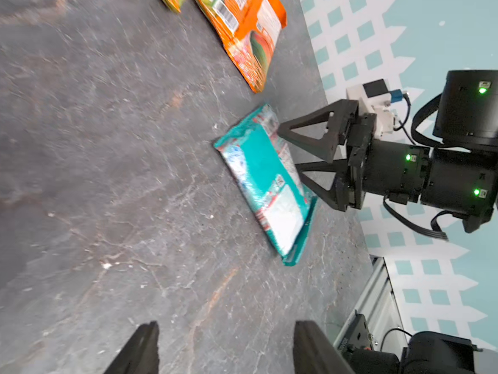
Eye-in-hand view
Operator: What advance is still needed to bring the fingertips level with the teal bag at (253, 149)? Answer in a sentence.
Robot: In the gripper's forward direction, the gap from the tips to the teal bag at (253, 149) measures 25.1 centimeters.
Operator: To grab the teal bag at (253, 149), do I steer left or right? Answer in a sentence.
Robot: In this image, the teal bag at (253, 149) sits on the gripper's right.
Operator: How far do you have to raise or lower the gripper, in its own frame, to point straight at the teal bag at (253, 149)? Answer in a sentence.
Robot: In the gripper's frame, the vertical correction needed to align with the teal bag at (253, 149) is 3.3 centimeters down.
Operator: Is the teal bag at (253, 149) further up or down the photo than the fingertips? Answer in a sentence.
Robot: In the photo, the teal bag at (253, 149) appears further up.
